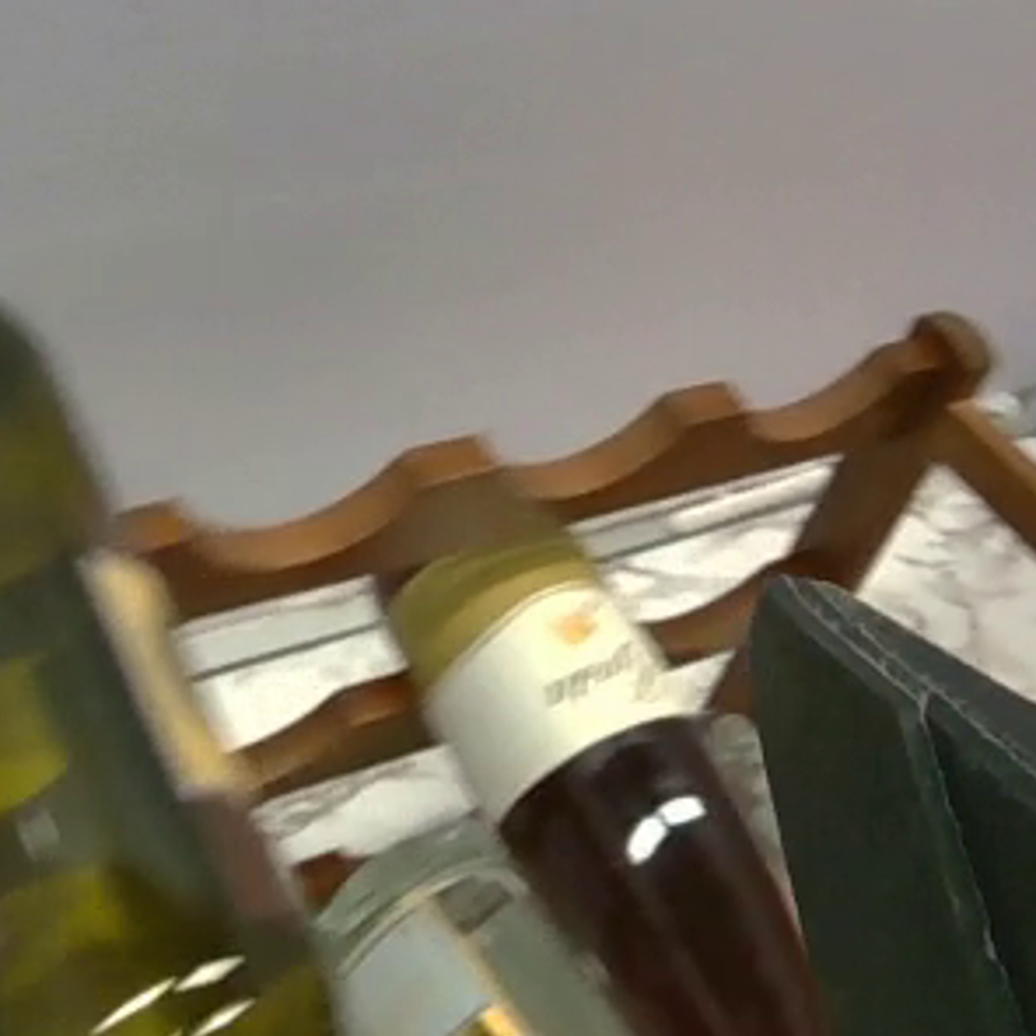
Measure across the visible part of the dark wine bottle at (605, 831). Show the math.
Actual size ~ 6.5 cm
Opposite edges: (531, 879), (714, 763)
Size in the image = sqrt((714 - 531)**2 + (879 - 763)**2) = 217 px
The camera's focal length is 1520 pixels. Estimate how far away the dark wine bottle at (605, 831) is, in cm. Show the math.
Depth = focal length * actual size / size in the image = 1520 * 6.5 / 217 = 45.5 cm
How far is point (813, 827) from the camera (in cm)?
13.1
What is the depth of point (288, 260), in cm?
59.3
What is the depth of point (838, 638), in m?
0.126
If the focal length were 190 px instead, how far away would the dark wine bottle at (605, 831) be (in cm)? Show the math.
Depth = focal length * actual size / size in the image = 190 * 6.5 / 217 = 5.7 cm
